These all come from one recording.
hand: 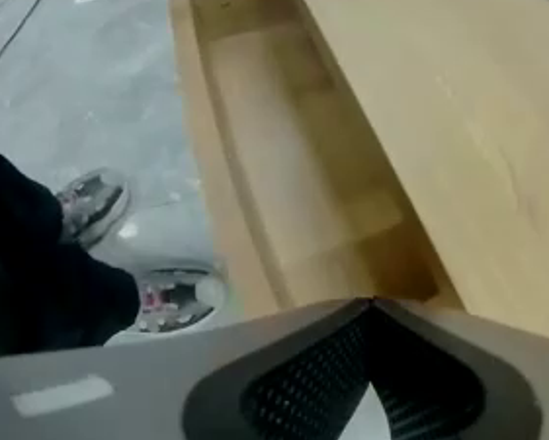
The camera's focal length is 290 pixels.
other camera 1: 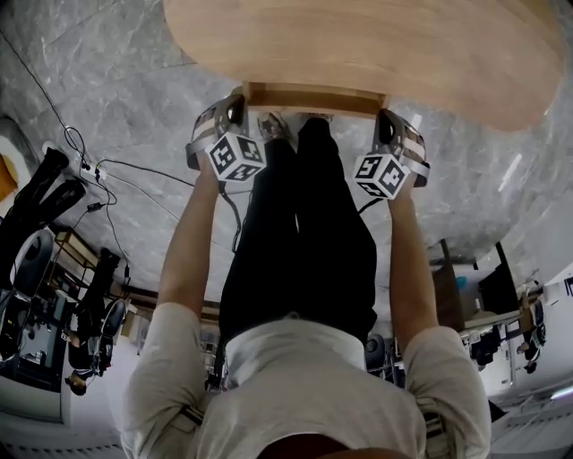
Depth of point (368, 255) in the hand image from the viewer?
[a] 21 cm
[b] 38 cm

a

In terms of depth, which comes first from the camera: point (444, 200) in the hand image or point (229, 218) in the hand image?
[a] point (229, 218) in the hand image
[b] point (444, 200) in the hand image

b

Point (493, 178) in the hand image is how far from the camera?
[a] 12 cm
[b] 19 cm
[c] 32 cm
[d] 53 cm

a

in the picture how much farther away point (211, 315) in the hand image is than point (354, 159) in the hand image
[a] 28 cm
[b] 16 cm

a

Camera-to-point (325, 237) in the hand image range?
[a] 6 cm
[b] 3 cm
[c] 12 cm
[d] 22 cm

d

